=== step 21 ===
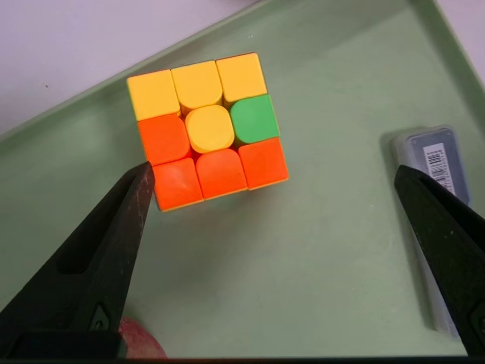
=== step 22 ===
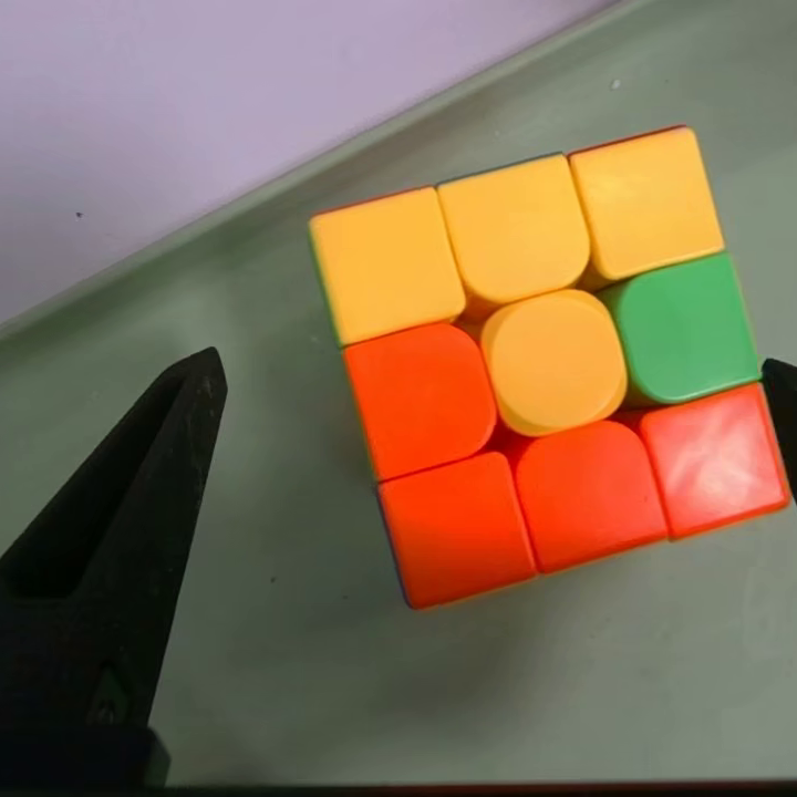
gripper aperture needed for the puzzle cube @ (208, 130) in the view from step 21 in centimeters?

~5.6 cm.

